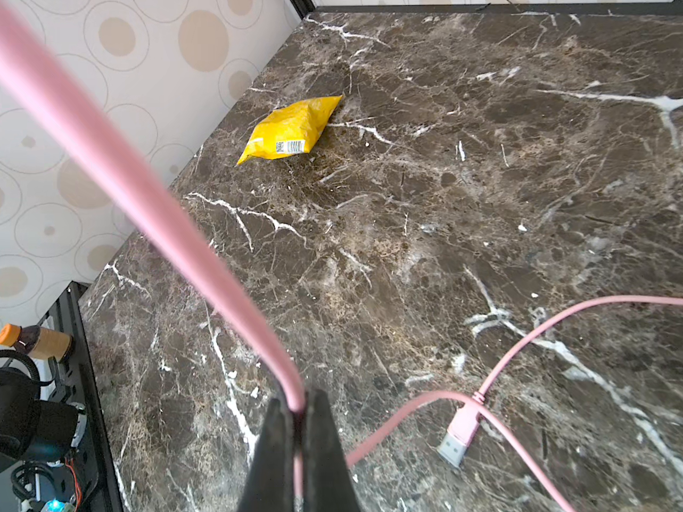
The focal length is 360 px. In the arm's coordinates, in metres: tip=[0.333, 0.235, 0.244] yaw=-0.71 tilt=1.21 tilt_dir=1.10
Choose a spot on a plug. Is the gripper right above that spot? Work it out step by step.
Plug: pixel (461, 435)
Where the gripper would land: (468, 473)
Gap right in the image ≈ 0.002 m
Gap up in the image ≈ 0.020 m
Image right, in the arm's axes = (cos(yaw), sin(yaw)) = (cos(-0.71), sin(-0.71)) = (0.758, -0.652)
Image up, in the arm's axes = (-sin(yaw), cos(yaw)) = (0.652, 0.758)
Move = gap right × image right + gap up × image up = 0.002 × (0.758, -0.652) + 0.020 × (0.652, 0.758) = (0.015, 0.014) m
New position = tip + move = (0.333, 0.235) + (0.015, 0.014) = (0.348, 0.249) m
Length of the move = √(0.015² + 0.014²) = 0.021 m
Lined up (within 0.02 m)? 0.021 ≥ 0.02, so no
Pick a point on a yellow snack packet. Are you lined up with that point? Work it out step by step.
Yellow snack packet: pixel (288, 129)
Where the gripper would land: (468, 473)
Gap right in the image ≈ -0.115 m
Gap up in the image ≈ 0.352 m
Image right, in the arm's axes = (cos(yaw), sin(yaw)) = (cos(-0.71), sin(-0.71)) = (0.758, -0.652)
Image up, in the arm's axes = (-sin(yaw), cos(yaw)) = (0.652, 0.758)
Move = gap right × image right + gap up × image up = -0.115 × (0.758, -0.652) + 0.352 × (0.652, 0.758) = (0.142, 0.342) m
New position = tip + move = (0.333, 0.235) + (0.142, 0.342) = (0.475, 0.577) m
Length of the move = √(0.142² + 0.342²) = 0.370 m
Lined up (within 0.02 m)? 0.370 ≥ 0.02, so no
